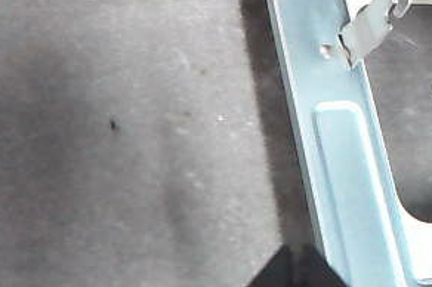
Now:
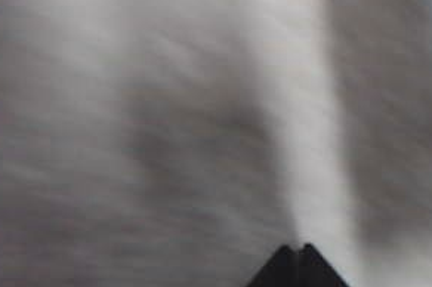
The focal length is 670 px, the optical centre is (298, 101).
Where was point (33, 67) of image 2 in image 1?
[126, 180]
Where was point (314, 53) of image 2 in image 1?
[263, 178]
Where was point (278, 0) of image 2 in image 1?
[244, 152]
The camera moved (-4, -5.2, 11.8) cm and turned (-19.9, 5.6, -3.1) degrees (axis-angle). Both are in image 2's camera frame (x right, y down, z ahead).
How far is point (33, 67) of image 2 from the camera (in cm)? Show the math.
Match in image 1: (126, 180)
Lens distortion: small
Corrected for the turn = (126, 180) rotated by (19.9, -5.6, 3.1) degrees = (51, -69)
Parallax in y = -69 - 67 = -136 px
Pixels from centre = -69 - 101 = -170 px
Depth = (focal length * move down - pixels from centre * move ahead) / parallax = (670 * (-5.2) - (-170) * 11.8) / (-136) = (-3484 - (-2006)) / (-136) = -1478 / (-136) = 10.9 cm
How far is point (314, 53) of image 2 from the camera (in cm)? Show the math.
Match in image 1: (263, 178)
Lens distortion: small
Corrected for the turn = (263, 178) rotated by (19.9, -5.6, 3.1) degrees = (197, -62)
Parallax in x = 197 - 314 = -117 px
Pixels from centre = 197 - 298 = -101 px
Depth = (focal length * move right - pixels from centre * move ahead) / parallax = (670 * (-4) - (-101) * 11.8) / (-117) = (-2680 - (-1191.8)) / (-117) = -1488.2 / (-117) = 12.7 cm
